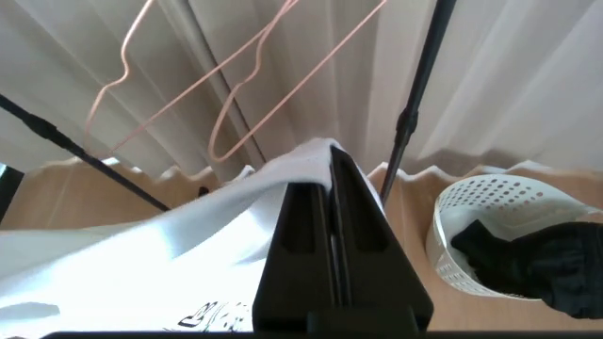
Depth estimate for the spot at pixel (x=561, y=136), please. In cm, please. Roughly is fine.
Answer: 103 cm.
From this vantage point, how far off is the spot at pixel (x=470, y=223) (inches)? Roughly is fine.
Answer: 49 in.
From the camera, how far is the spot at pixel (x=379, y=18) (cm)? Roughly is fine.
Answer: 65 cm.
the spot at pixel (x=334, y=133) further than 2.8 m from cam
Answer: No.
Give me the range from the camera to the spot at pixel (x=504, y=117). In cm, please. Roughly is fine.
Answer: 94 cm.
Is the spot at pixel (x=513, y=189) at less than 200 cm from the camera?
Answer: Yes.
